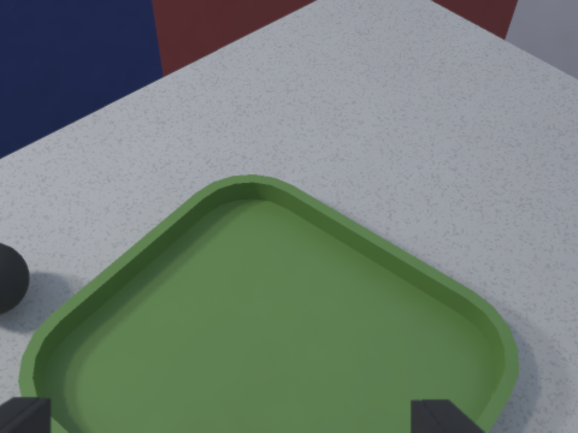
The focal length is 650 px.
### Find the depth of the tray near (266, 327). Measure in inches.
around 10.4 in

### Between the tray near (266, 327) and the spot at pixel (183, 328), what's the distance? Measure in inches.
around 1.3 in

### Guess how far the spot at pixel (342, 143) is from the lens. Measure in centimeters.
around 33.9 cm

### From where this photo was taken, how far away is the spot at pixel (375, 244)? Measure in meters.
around 0.279 m

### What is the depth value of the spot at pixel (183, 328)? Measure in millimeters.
around 263 mm

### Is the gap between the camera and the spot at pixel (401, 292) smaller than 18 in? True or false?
true

